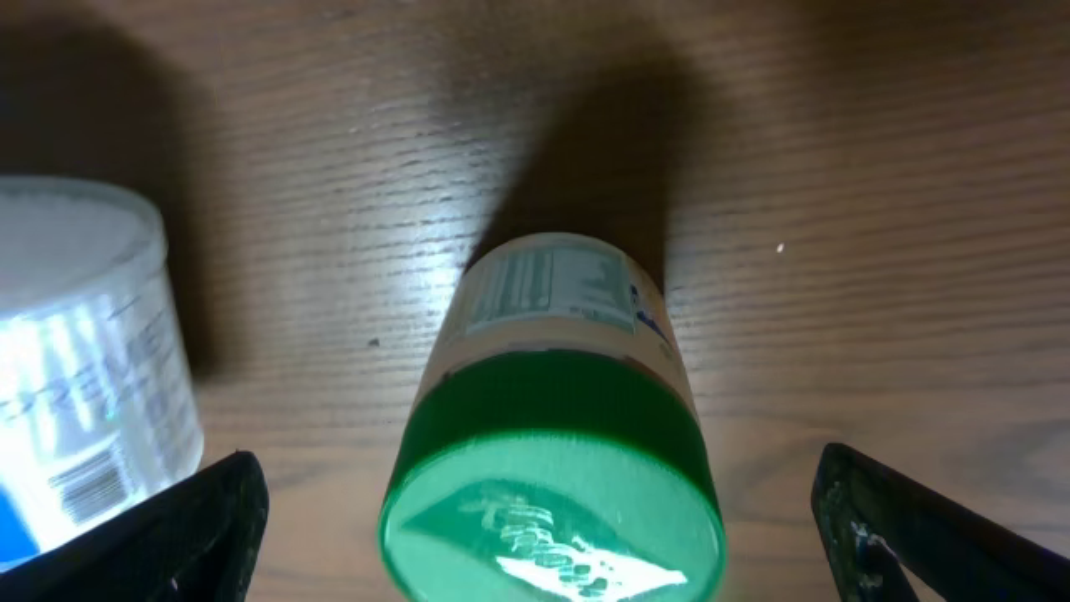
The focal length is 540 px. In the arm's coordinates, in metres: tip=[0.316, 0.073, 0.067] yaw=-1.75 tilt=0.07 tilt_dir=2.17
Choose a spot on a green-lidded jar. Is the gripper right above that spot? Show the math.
Green-lidded jar: pixel (552, 504)
Going straight down, the gripper lands at: (528, 497)
Gap right in the image ≈ 0.004 m
Gap up in the image ≈ -0.001 m
Image right, in the arm's axes = (cos(yaw), sin(yaw)) = (cos(-1.75), sin(-1.75)) = (-0.178, -0.984)
Image up, in the arm's axes = (-sin(yaw), cos(yaw)) = (0.984, -0.178)
Move = gap right × image right + gap up × image up = 0.004 × (-0.178, -0.984) + (-0.001) × (0.984, -0.178) = (-0.002, -0.004) m
Target = tip + move = (0.316, 0.073) + (-0.002, -0.004) = (0.314, 0.069) m
Length of the move = √((-0.002)² + (-0.004)²) = 0.004 m
Lined up (within 0.02 m)? 0.004 < 0.02, so yes
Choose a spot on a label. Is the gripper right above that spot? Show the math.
Label: pixel (555, 293)
Going straight down, the gripper lands at: (528, 497)
Gap right in the image ≈ 0.004 m
Gap up in the image ≈ 0.019 m
Image right, in the arm's axes = (cos(yaw), sin(yaw)) = (cos(-1.75), sin(-1.75)) = (-0.178, -0.984)
Image up, in the arm's axes = (-sin(yaw), cos(yaw)) = (0.984, -0.178)
Move = gap right × image right + gap up × image up = 0.004 × (-0.178, -0.984) + 0.019 × (0.984, -0.178) = (0.018, -0.007) m
Target = tip + move = (0.316, 0.073) + (0.018, -0.007) = (0.334, 0.066) m
Length of the move = √(0.018² + (-0.007)²) = 0.019 m
Lined up (within 0.02 m)? 0.019 < 0.02, so yes
